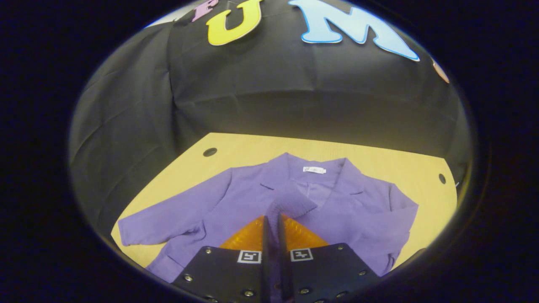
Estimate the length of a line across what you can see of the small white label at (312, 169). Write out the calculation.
Real size ≈ 5.5 cm
Edge pixels: (302, 168), (326, 171)
Apparent size = √((326 - 302)² + (171 - 168)²) = 24 px
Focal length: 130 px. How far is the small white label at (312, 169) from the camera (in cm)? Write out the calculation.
Distance from the camera = focal length × real size / apparent size = 130 × 5.5 / 24 = 29.8 cm
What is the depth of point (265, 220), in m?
0.126
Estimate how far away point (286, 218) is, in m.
0.130
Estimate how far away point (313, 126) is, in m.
0.390
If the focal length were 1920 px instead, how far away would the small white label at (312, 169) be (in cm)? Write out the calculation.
Distance from the camera = focal length × real size / apparent size = 1920 × 5.5 / 24 = 440.0 cm
